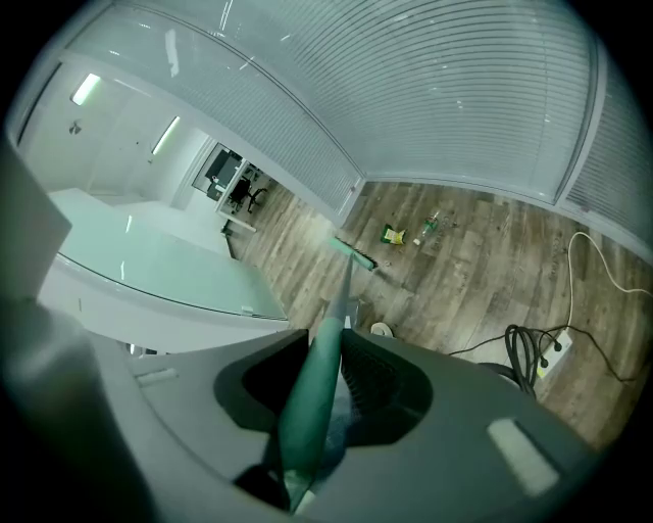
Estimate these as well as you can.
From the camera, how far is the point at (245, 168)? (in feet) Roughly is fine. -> 7 feet
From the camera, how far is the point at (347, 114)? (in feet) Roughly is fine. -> 2 feet
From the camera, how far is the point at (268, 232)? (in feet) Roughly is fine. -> 7 feet
